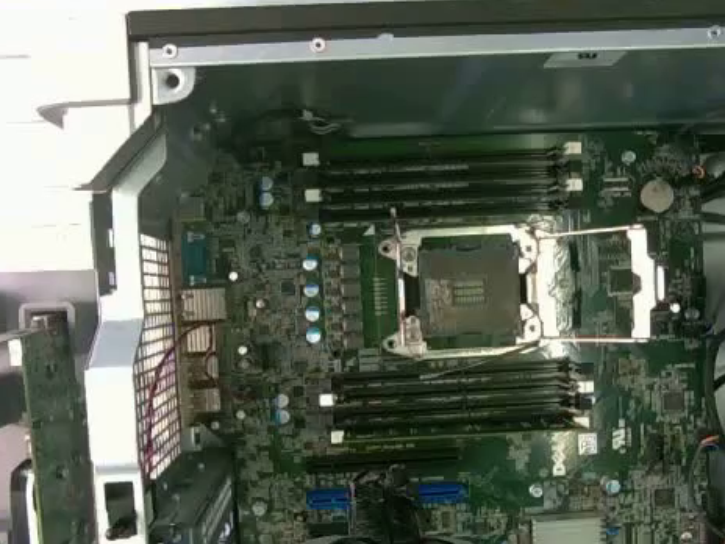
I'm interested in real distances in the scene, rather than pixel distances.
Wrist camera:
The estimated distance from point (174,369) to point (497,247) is 8 in.
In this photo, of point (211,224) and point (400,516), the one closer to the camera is point (400,516).
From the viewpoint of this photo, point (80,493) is 13 in away.
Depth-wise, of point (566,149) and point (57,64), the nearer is point (57,64).
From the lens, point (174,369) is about 12 in away.
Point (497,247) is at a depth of 14 in.
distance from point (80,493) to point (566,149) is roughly 13 in
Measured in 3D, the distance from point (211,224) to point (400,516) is 10 in.
